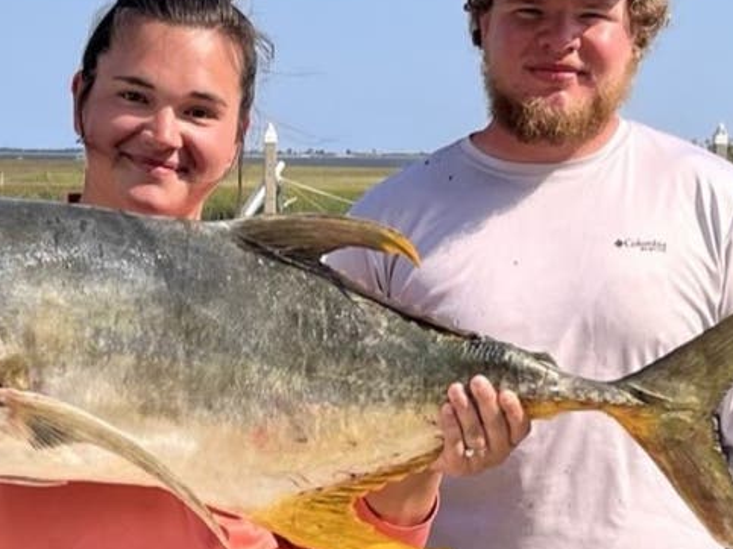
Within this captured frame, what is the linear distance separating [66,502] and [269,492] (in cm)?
34

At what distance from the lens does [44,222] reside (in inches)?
90.3

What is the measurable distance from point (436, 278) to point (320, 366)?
798 millimetres

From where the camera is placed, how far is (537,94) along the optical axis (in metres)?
3.28

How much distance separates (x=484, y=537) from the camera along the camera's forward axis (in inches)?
125

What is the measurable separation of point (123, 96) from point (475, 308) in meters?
0.97

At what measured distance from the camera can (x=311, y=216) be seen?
8.19 feet

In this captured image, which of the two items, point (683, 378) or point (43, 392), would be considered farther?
point (683, 378)

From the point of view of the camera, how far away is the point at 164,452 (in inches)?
91.2

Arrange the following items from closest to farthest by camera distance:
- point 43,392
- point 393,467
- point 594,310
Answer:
point 43,392
point 393,467
point 594,310

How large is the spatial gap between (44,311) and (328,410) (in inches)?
21.1

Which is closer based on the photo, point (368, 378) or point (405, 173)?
point (368, 378)

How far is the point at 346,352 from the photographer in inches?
99.7

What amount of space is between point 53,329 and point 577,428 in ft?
4.44

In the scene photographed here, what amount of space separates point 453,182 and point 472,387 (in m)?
0.89

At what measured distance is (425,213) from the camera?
3.34 metres

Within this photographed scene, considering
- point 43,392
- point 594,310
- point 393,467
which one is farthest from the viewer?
point 594,310

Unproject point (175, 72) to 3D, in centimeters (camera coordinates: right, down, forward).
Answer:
(-34, -36, 258)

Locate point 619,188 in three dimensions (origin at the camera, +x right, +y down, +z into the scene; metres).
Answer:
(0.56, -0.19, 3.27)

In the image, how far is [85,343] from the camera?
7.36 ft

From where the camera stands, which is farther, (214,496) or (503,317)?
(503,317)

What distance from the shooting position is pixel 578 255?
3199 millimetres

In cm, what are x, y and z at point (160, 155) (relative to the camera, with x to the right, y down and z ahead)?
(-36, -21, 256)
